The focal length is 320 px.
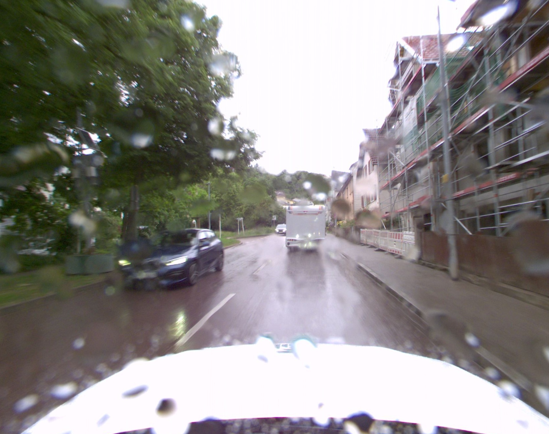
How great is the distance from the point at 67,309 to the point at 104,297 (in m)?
0.96

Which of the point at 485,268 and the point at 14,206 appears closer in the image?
the point at 485,268

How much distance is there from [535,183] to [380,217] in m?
16.5

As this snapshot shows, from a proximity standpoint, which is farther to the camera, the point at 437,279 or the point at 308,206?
the point at 308,206

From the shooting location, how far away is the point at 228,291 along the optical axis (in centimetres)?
754

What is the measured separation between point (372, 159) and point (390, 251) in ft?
45.7

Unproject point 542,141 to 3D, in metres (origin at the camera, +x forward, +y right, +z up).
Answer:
(9.87, 8.42, 2.32)

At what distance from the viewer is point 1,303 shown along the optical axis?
585cm

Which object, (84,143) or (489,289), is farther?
(84,143)

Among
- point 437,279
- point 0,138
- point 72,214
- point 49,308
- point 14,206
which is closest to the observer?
point 49,308

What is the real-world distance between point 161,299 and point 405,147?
14.1 m

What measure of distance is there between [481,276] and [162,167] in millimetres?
11447

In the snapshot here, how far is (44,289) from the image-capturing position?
6.98 m

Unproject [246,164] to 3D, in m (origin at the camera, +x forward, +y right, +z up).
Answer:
(17.15, -1.46, 2.77)

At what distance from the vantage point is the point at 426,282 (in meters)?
7.27

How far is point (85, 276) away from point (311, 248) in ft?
37.2

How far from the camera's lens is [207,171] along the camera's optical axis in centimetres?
1528

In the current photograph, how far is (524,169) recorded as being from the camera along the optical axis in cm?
829

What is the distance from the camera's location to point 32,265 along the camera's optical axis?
13690 mm

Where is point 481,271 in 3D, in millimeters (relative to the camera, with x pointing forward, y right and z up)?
(7024, 4636, -1191)

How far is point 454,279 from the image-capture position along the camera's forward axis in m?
7.52

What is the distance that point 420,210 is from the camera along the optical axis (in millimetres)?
19774

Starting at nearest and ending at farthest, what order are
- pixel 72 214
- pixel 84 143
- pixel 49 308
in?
1. pixel 49 308
2. pixel 84 143
3. pixel 72 214
